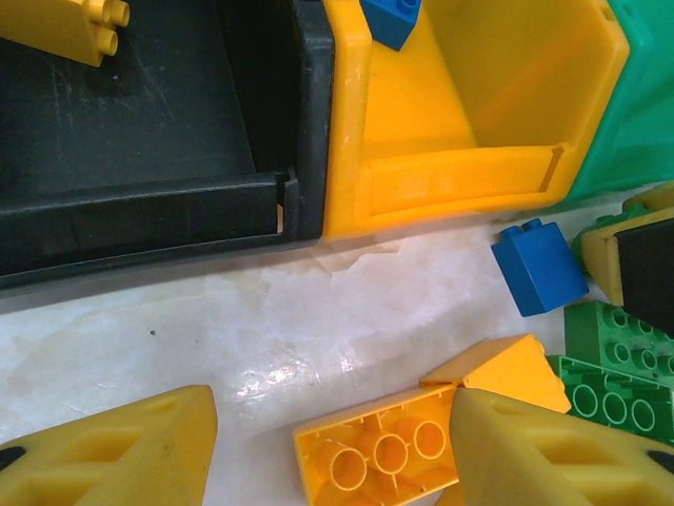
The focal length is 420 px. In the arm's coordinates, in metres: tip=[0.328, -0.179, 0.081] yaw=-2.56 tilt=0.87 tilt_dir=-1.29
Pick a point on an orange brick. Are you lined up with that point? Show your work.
Orange brick: pixel (379, 459)
Going straight down, the gripper lands at: (271, 408)
Gap right in the picture ≈ 0.034 m
Gap up in the picture ≈ -0.017 m
Picture right, in the arm's axes = (cos(yaw), sin(yaw)) = (cos(-2.56), sin(-2.56)) = (-0.836, -0.549)
Picture up, in the arm's axes = (-sin(yaw), cos(yaw)) = (0.549, -0.836)
Move = gap right · picture right + gap up · picture up = 0.034 · (-0.836, -0.549) + (-0.017) · (0.549, -0.836) = (-0.038, -0.004) m
Goal = tip + move = (0.328, -0.179) + (-0.038, -0.004) = (0.290, -0.183) m
Length of the move = √((-0.038)² + (-0.004)²) = 0.038 m
Lined up (within 0.02 m)? 0.038 ≥ 0.02, so no
